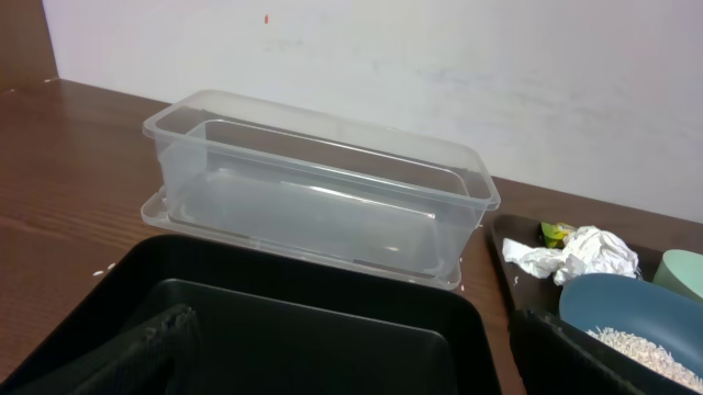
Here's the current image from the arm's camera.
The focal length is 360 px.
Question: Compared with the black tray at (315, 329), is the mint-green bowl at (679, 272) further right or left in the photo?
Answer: Right

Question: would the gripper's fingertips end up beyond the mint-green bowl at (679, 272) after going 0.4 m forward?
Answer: Yes

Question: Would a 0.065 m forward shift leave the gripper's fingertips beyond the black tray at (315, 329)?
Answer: No

